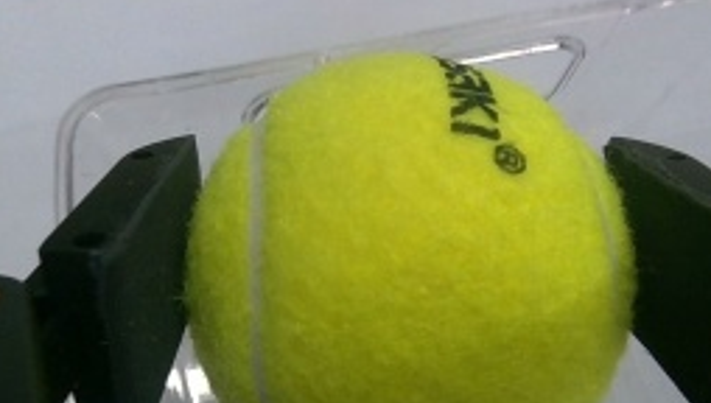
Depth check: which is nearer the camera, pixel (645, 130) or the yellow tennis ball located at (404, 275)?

The closer one is the yellow tennis ball located at (404, 275).

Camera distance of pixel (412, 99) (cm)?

8.6 centimeters or so.

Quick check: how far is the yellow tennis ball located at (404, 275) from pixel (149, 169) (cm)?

It comes to 4.6 centimeters.

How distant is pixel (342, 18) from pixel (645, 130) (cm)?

I get 11.5 centimeters.

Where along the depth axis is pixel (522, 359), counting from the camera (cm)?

7.7 centimeters or so.

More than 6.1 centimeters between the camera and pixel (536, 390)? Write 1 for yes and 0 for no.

1

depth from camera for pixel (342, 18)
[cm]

22.7 centimeters, roughly.

